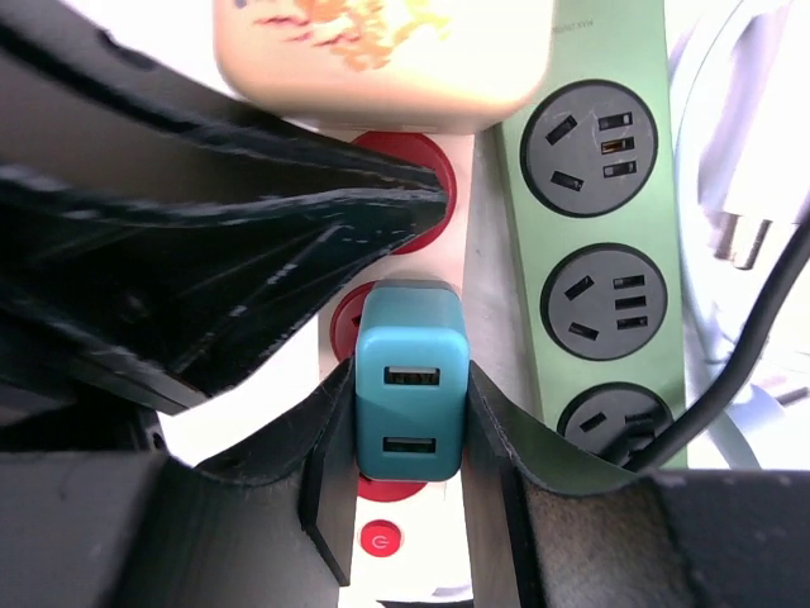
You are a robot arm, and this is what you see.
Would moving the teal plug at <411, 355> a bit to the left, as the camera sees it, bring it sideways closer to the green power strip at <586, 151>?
No.
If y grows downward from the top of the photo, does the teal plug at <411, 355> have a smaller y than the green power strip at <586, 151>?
No.
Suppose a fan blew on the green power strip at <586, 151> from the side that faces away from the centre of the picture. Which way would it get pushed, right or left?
Left.
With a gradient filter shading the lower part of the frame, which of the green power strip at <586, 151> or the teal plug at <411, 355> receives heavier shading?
The teal plug.
